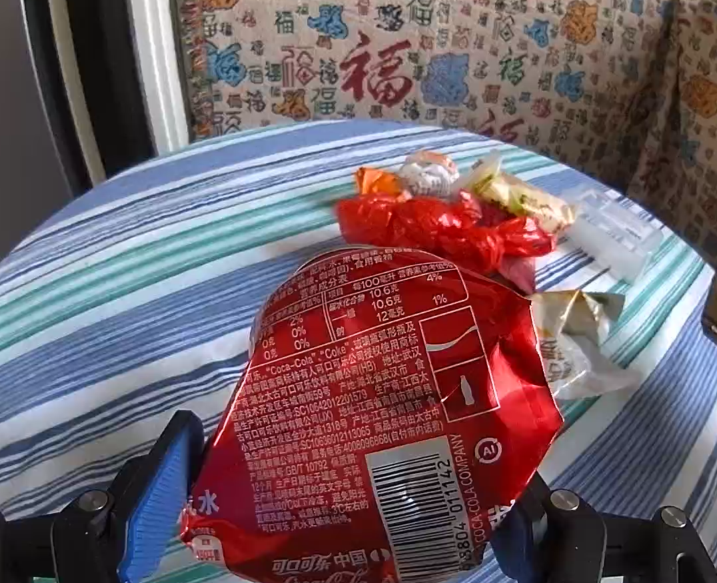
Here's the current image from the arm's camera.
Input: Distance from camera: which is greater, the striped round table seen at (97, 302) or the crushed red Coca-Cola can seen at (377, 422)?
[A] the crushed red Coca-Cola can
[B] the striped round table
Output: B
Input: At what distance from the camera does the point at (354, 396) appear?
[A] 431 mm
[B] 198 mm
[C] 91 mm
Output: C
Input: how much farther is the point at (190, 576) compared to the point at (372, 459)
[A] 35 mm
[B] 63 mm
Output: A
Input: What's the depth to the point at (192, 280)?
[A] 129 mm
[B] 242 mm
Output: B
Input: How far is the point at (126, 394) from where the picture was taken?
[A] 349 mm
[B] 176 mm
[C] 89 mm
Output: B
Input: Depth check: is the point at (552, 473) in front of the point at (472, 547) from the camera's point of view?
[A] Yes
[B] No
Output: B
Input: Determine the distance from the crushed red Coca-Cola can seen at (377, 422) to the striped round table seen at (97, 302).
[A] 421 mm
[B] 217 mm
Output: B
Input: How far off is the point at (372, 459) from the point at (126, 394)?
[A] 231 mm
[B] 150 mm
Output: B
